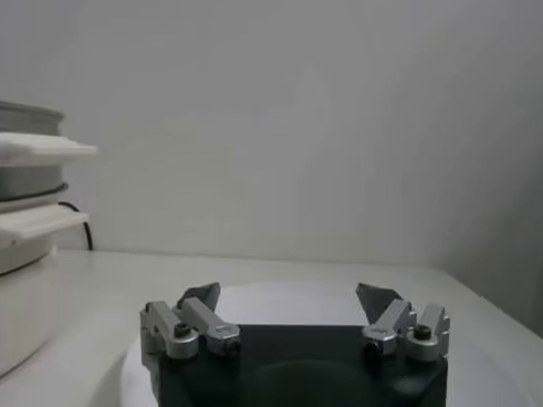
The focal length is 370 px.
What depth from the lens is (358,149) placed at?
2.043 ft

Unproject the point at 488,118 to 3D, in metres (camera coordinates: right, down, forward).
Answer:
(0.363, -0.142, 0.611)

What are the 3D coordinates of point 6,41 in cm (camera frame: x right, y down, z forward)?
(-44.9, -27.4, 61.9)

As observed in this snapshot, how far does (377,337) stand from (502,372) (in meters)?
0.22

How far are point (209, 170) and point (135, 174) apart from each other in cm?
13.0

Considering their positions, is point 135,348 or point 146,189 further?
point 146,189

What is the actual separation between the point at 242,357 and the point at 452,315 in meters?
0.41

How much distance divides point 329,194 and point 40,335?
45.6 centimetres

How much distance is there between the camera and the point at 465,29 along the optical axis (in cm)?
58.9

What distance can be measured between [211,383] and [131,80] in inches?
23.87

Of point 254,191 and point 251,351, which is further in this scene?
point 254,191

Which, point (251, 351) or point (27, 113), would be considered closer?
point (251, 351)

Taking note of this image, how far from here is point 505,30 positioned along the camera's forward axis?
23.18 inches

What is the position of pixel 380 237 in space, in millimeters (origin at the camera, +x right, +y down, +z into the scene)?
(193, 60, 646)

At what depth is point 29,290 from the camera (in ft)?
1.01

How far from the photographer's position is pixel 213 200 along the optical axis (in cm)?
64.2

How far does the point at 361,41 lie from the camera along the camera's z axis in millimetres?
595

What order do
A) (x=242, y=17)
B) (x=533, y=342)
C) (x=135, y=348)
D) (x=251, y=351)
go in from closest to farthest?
(x=251, y=351) → (x=135, y=348) → (x=533, y=342) → (x=242, y=17)

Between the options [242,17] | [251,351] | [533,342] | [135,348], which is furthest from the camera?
[242,17]

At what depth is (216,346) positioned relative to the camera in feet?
0.46

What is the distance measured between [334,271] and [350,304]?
169 mm

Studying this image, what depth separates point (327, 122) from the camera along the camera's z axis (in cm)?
61.7

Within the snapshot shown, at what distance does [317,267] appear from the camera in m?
0.62
